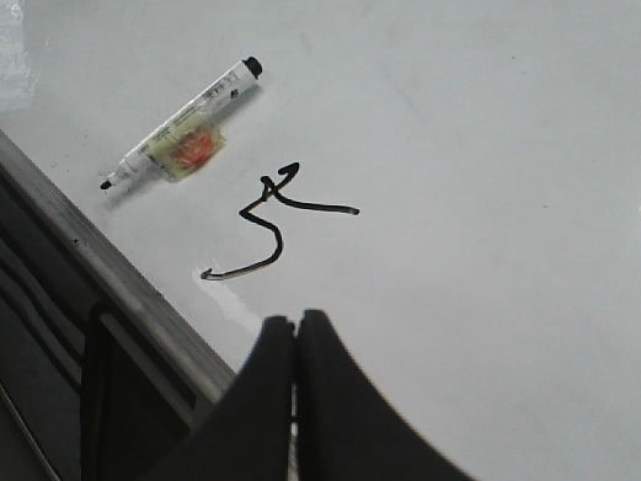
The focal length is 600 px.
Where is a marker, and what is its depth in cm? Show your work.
Position in the image: (179, 147)
Edges: (172, 116), (207, 159)
Size in pixels = sqrt((207 - 172)^2 + (159 - 116)^2) = 55 px
Real size: about 3.6 cm
Distance = focal length * real size / size in pixels = 600 * 3.6 / 55 = 39.3 cm
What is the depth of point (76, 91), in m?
0.481
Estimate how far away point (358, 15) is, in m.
0.401
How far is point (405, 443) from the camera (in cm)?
7.1
